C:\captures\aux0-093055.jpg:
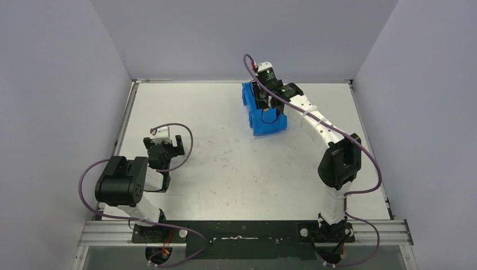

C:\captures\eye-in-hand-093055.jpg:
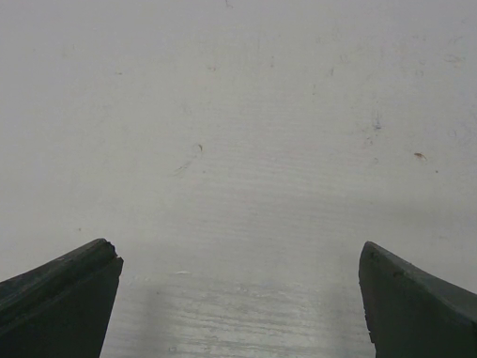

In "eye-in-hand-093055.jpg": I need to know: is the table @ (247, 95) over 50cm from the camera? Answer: no
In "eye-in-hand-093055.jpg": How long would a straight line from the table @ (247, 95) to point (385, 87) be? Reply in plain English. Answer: 8.0cm
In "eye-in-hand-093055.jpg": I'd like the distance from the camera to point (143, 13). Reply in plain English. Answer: 26.9cm from the camera.
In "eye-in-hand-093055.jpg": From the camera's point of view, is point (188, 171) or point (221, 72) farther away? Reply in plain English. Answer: Point (221, 72) is the farther one.
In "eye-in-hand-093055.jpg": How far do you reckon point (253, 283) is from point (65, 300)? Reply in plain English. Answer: Roughly 9.4cm in a straight line.
